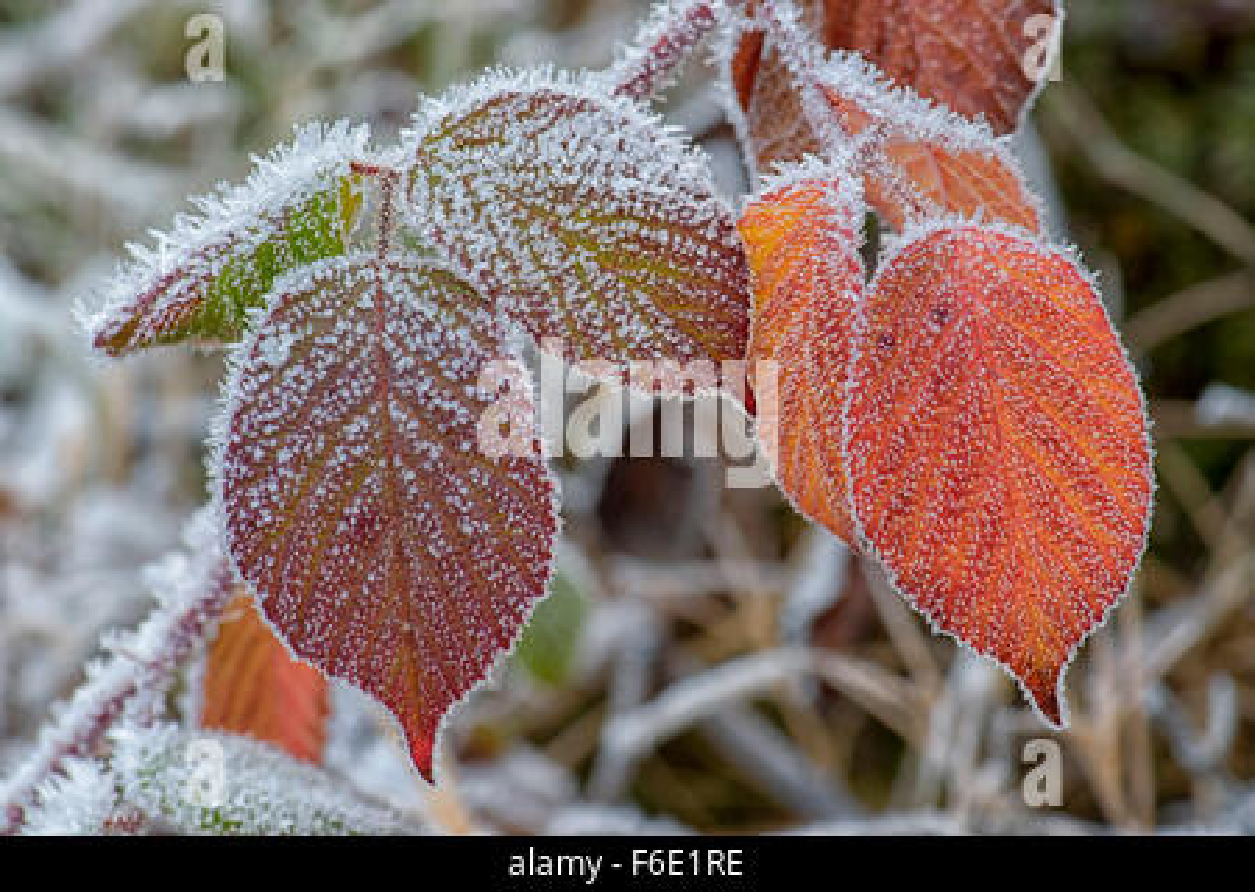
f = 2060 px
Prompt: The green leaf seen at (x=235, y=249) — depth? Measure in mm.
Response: 248

